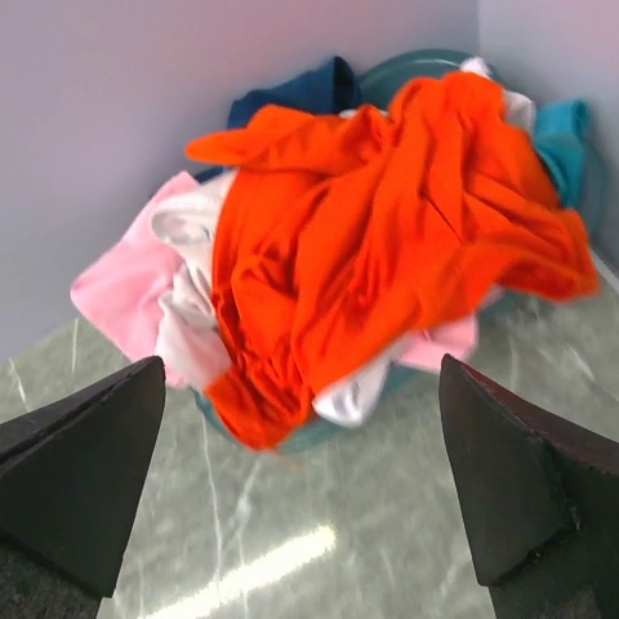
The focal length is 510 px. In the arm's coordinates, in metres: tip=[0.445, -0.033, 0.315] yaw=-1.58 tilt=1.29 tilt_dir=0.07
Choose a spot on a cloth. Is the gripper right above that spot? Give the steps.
Cloth: at (562, 121)
Where the gripper would land: (421, 468)
Gap right in the image ~ 0.134 m
Gap up in the image ~ 0.229 m
Image right, in the arm's axes = (cos(yaw), sin(yaw)) = (cos(-1.58), sin(-1.58)) = (-0.009, -1.000)
Image up, in the arm's axes = (-sin(yaw), cos(yaw)) = (1.000, -0.009)
Move = gap right * image right + gap up * image up = 0.134 * (-0.009, -1.000) + 0.229 * (1.000, -0.009) = (0.228, -0.136) m
Target = tip + move = (0.445, -0.033) + (0.228, -0.136) = (0.673, -0.169) m
Length of the move = sqrt(0.228**2 + (-0.136)**2) = 0.265 m
Lined up (within 0.02 m)? 0.265 >= 0.02, so no
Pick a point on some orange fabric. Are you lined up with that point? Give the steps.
Orange fabric: at (368, 231)
Where the gripper would land: (421, 468)
Gap right in the image ~ -0.014 m
Gap up in the image ~ 0.162 m
Image right, in the arm's axes = (cos(yaw), sin(yaw)) = (cos(-1.58), sin(-1.58)) = (-0.009, -1.000)
Image up, in the arm's axes = (-sin(yaw), cos(yaw)) = (1.000, -0.009)
Move = gap right * image right + gap up * image up = -0.014 * (-0.009, -1.000) + 0.162 * (1.000, -0.009) = (0.162, 0.013) m
Target = tip + move = (0.445, -0.033) + (0.162, 0.013) = (0.607, -0.020) m
Length of the move = sqrt(0.162**2 + 0.013**2) = 0.163 m
Lined up (within 0.02 m)? 0.163 >= 0.02, so no
